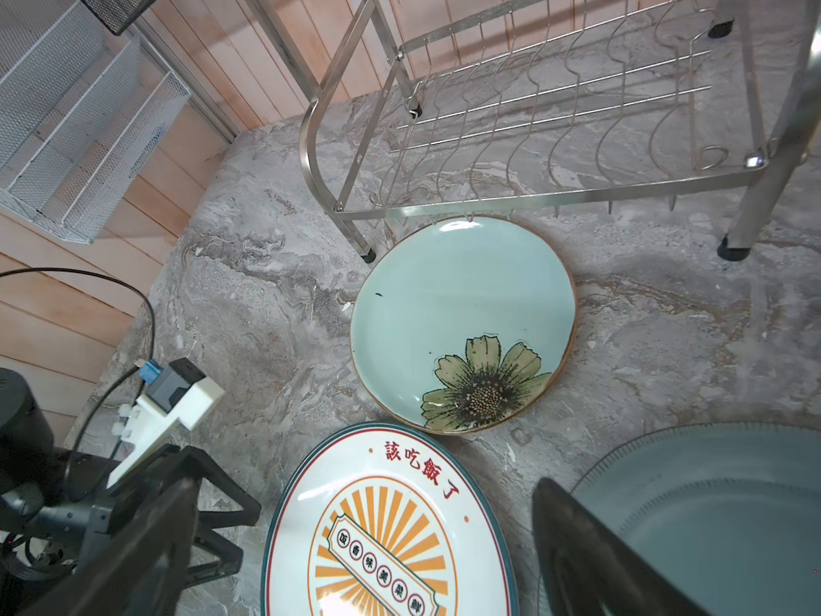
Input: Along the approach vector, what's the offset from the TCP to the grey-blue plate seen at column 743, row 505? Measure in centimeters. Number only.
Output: 6.1
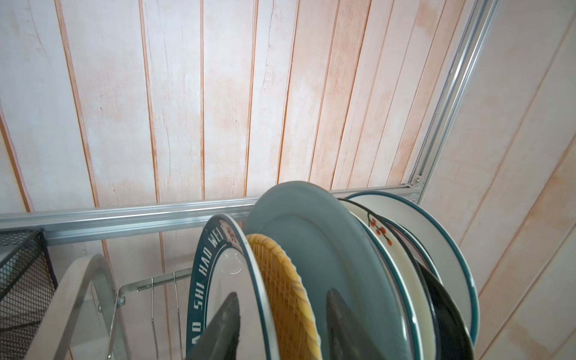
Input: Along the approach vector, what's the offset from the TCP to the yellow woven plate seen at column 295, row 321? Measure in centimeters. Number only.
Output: 1.9
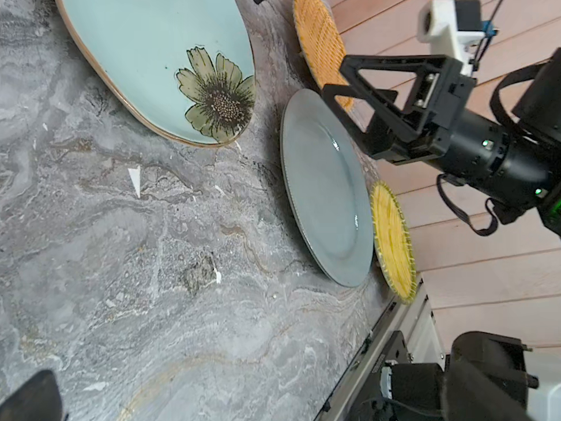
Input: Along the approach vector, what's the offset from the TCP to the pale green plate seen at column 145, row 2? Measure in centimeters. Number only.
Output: 25.0
